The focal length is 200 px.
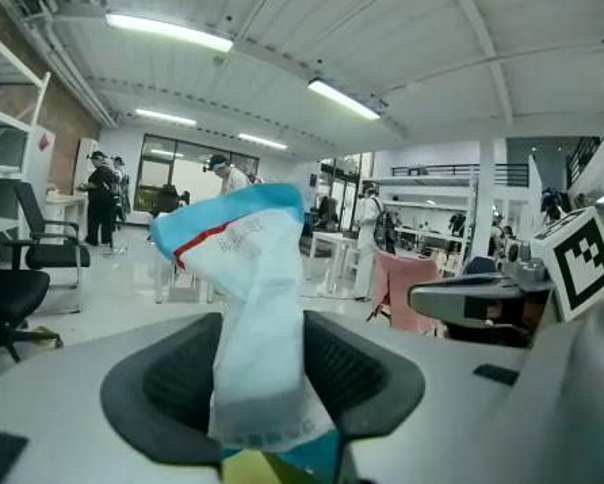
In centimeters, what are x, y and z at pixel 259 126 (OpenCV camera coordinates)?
(-91.6, -264.5, 419.4)

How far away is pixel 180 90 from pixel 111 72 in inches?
52.37

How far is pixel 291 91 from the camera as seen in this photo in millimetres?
2927

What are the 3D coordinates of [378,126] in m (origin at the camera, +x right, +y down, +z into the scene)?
(1.668, -2.320, 3.855)

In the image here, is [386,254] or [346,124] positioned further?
[346,124]

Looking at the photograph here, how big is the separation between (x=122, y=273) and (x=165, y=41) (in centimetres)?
311.9

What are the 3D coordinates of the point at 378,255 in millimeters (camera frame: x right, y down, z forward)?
(667, 124, 1808)

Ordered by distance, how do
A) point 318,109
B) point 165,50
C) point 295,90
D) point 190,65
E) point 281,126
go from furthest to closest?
point 281,126 → point 318,109 → point 295,90 → point 190,65 → point 165,50

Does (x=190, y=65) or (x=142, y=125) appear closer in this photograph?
(x=190, y=65)

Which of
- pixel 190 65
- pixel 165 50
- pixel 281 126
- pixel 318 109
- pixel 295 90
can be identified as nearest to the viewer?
pixel 165 50

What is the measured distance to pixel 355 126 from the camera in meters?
4.082

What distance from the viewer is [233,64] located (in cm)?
218.3

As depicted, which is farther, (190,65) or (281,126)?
(281,126)

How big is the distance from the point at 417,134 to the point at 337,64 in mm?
2602

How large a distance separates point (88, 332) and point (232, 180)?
73.14 inches

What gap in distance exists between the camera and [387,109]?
124.89 inches

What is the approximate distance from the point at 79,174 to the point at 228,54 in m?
3.887

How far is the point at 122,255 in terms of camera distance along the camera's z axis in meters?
2.485

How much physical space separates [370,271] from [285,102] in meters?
3.274

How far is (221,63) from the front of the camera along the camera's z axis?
2.118 m

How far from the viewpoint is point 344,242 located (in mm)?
3078

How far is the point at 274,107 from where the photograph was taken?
11.685ft

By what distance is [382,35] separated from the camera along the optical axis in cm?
156.7
